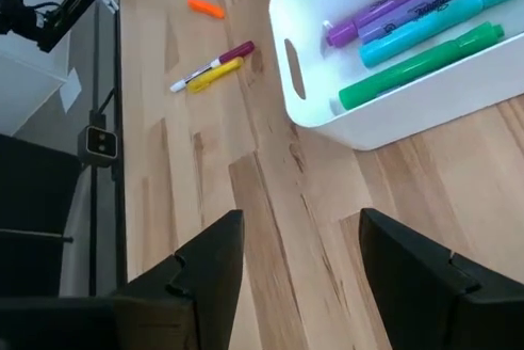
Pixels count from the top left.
(1) Is a right pan the correct fix for the white cap at (179, 84) being off-centre?
Solution: No
(2) If pixels are streamed from the bottom row upward, does the orange marker at (198, 4) arrive after the white cap at (179, 84)?
Solution: Yes
(3) After a horizontal flip of the picture, which one should I tell a viewer is the rightmost, the red marker at (246, 47) or the purple marker at (380, 30)?
Solution: The red marker
(4) If someone said the purple marker at (380, 30) is to the right of the orange marker at (198, 4) in this photo, would they be right?
Solution: Yes
(5) If you covered the right half of this photo with your hand, would most of the white cap at (179, 84) still be visible?
Solution: Yes
(6) Suppose a lens blur is added that grows stronger with distance from the camera. Which of the purple marker at (380, 30) or the orange marker at (198, 4) would be more blurred?
Solution: The orange marker
